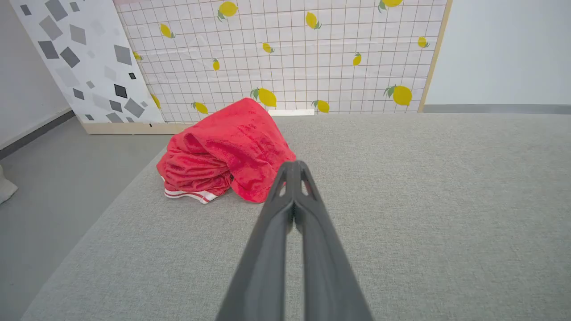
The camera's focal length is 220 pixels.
In the comparison between point [461, 147] and point [84, 76], the closer to the camera is point [461, 147].
The camera sees point [460, 281] at a depth of 19.2 cm.
Straight-line distance, point [135, 102] to point [518, 68]: 183.5 cm.
Relative to point [329, 253], point [58, 76] is further back by 95.7 cm.
Point [518, 68] is at a depth of 94.2 cm.
Seen from the camera, point [135, 102] lies at a depth of 107.3 cm.
